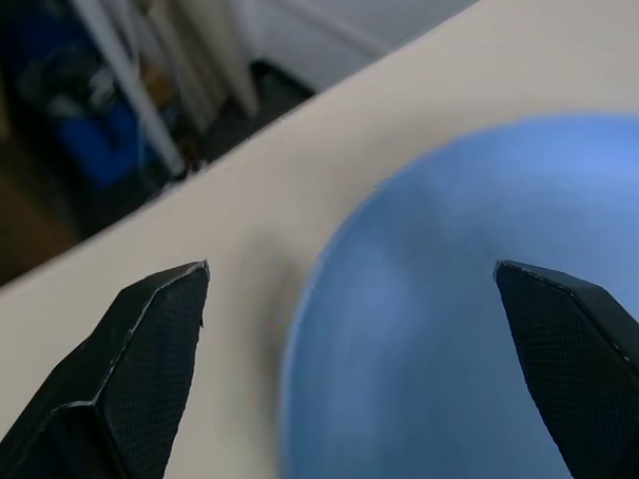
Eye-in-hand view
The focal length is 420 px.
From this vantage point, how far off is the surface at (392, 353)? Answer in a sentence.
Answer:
From the viewpoint of this photo, the surface at (392, 353) is 0.121 m away.
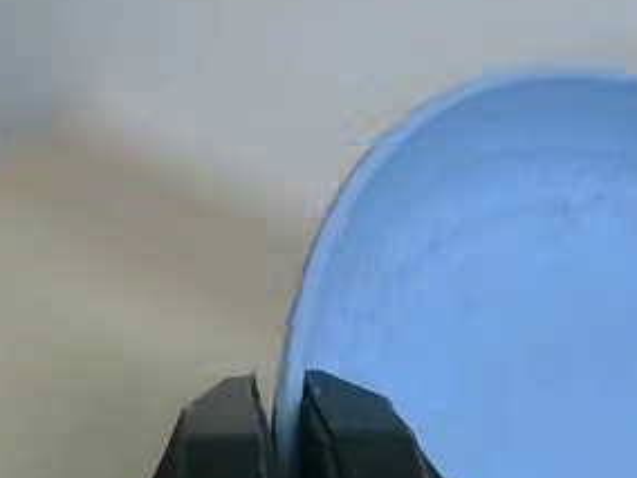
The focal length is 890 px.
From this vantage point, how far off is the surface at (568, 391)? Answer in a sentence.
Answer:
From the viewpoint of this photo, the surface at (568, 391) is 0.150 m away.
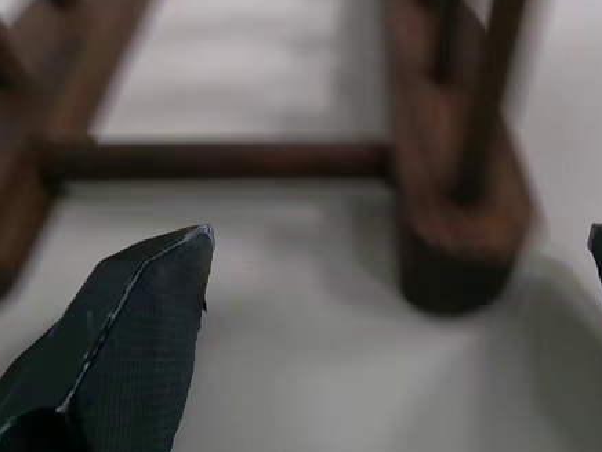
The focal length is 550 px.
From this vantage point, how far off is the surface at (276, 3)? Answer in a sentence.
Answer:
From the viewpoint of this photo, the surface at (276, 3) is 0.181 m away.
